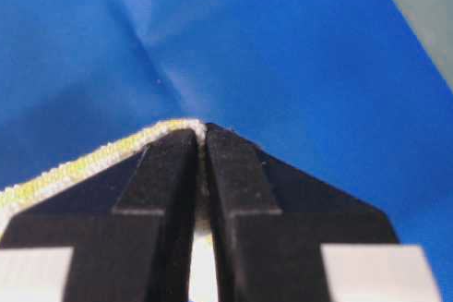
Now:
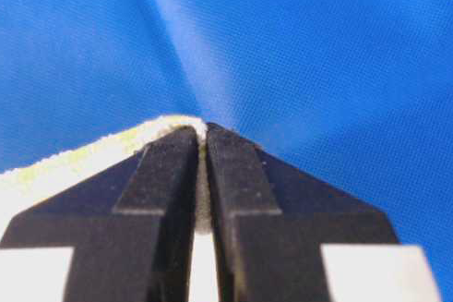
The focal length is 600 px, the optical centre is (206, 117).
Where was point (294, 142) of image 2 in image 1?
[188, 18]
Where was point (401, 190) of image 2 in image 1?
[278, 43]
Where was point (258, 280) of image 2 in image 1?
on the gripper
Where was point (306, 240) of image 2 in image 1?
on the gripper
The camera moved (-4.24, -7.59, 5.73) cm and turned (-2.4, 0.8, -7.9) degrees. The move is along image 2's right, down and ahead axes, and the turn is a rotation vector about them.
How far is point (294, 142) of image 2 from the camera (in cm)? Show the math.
Match in image 1: (188, 18)
Lens distortion: small
With the camera's turn undone = (188, 18) rotated by (2.4, -0.8, 7.9) degrees = (195, -10)
Disparity in y = -10 - 142 = -152 px
Pixels from centre = -10 - 117 = -127 px
Depth = (focal length × move down - pixels from centre × move ahead) / disparity = (600 × (-7.59) - (-127) × 5.73) / (-152) = (-4554 - (-727.71)) / (-152) = -3826.29 / (-152) = 25.2 cm
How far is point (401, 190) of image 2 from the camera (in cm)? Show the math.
Match in image 1: (278, 43)
Lens distortion: small
With the camera's turn undone = (278, 43) rotated by (2.4, -0.8, 7.9) degrees = (281, 28)
Disparity in y = 28 - 190 = -162 px
Pixels from centre = 28 - 117 = -89 px
Depth = (focal length × move down - pixels from centre × move ahead) / disparity = (600 × (-7.59) - (-89) × 5.73) / (-162) = (-4554 - (-509.97)) / (-162) = -4044.03 / (-162) = 25.0 cm
